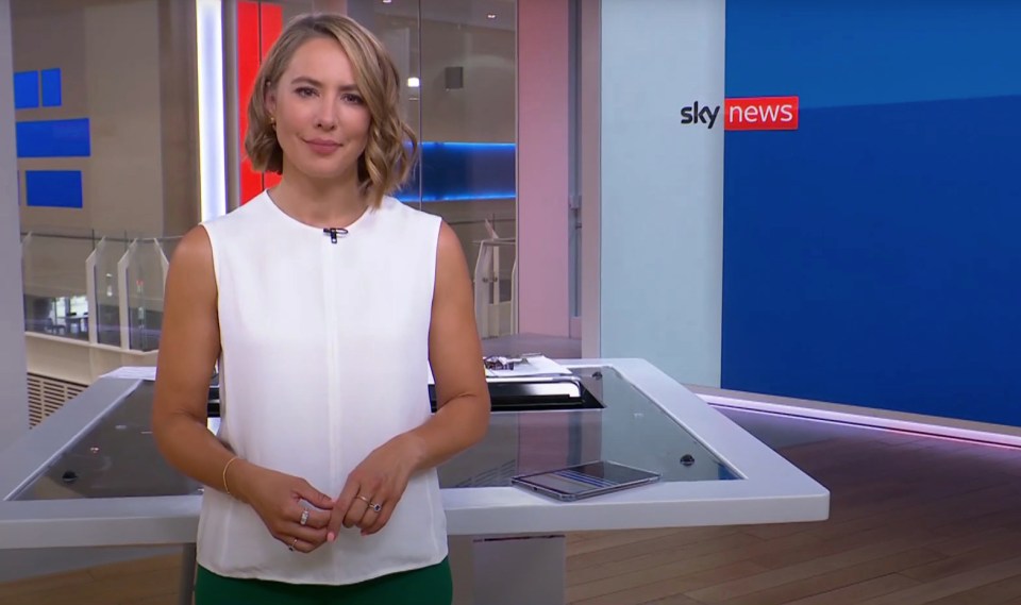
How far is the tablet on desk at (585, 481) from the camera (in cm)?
168.9
